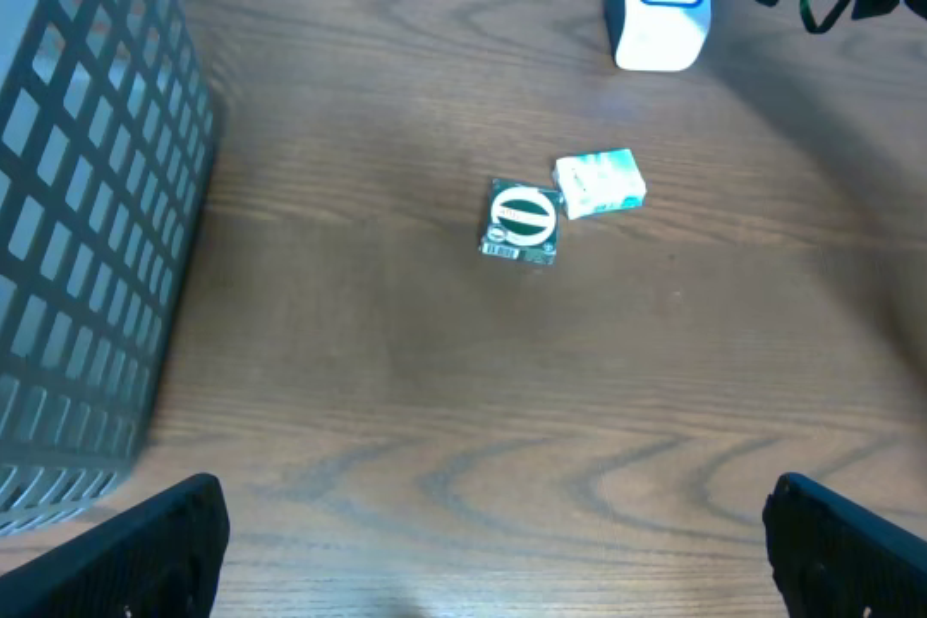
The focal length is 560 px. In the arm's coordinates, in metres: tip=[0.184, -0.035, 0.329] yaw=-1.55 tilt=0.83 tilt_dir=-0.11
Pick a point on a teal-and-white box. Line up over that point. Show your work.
Teal-and-white box: pixel (599, 181)
Where the gripper would land: (421, 519)
Offset right in the picture ~ 0.139 m
Offset up in the picture ~ 0.282 m
Picture right, in the arm's axes = (cos(yaw), sin(yaw)) = (cos(-1.55), sin(-1.55)) = (0.021, -1.000)
Picture up, in the arm's axes = (-sin(yaw), cos(yaw)) = (1.000, 0.021)
Move = offset right * picture right + offset up * picture up = 0.139 * (0.021, -1.000) + 0.282 * (1.000, 0.021) = (0.285, -0.133) m
New position = tip + move = (0.184, -0.035) + (0.285, -0.133) = (0.469, -0.168) m
Distance to move = sqrt(0.285**2 + (-0.133)**2) = 0.315 m
Lined up before the move (within 0.02 m)? 0.315 >= 0.02, so no
